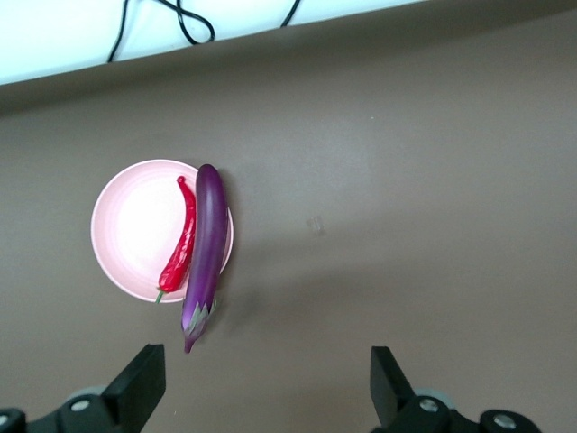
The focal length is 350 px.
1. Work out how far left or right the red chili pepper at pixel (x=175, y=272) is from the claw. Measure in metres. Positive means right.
-0.147
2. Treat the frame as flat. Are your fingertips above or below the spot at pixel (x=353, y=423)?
Above
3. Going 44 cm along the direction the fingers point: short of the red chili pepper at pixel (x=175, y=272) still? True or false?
False
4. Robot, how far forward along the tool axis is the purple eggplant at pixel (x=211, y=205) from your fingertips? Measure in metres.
0.277
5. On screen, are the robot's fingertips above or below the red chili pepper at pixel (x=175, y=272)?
Below
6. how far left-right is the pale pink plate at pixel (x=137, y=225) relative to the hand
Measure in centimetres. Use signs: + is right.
-21.0
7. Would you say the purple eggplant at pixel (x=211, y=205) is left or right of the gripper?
left
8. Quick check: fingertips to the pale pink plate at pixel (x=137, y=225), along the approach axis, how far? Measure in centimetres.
33.6
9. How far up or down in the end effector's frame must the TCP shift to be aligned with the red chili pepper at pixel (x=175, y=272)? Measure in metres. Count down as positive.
0.035
